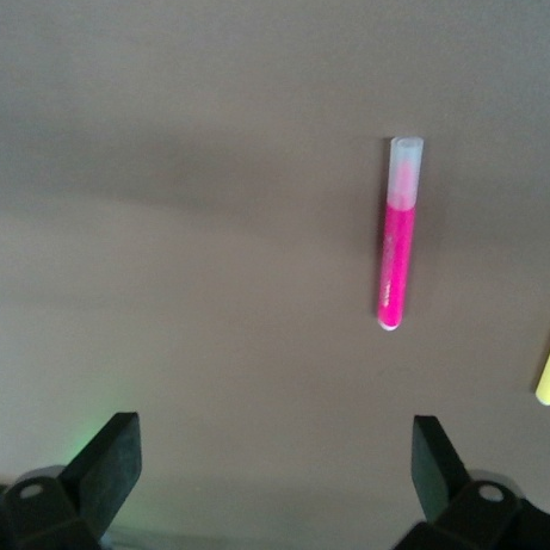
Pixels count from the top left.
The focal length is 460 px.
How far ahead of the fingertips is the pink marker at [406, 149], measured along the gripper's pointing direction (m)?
Estimated 0.075 metres.
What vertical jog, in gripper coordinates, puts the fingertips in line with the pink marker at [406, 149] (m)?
It's 0.115 metres up.
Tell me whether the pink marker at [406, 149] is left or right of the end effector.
I'd say right.
